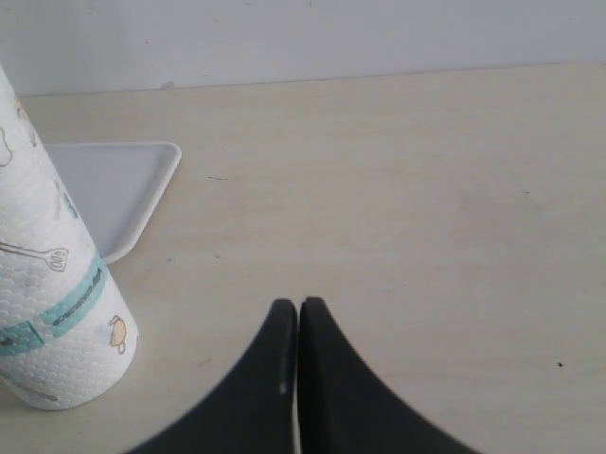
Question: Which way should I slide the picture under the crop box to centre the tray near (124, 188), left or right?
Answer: right

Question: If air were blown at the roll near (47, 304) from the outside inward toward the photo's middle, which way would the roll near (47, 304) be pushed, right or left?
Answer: right

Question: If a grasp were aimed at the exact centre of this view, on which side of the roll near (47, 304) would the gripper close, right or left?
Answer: right

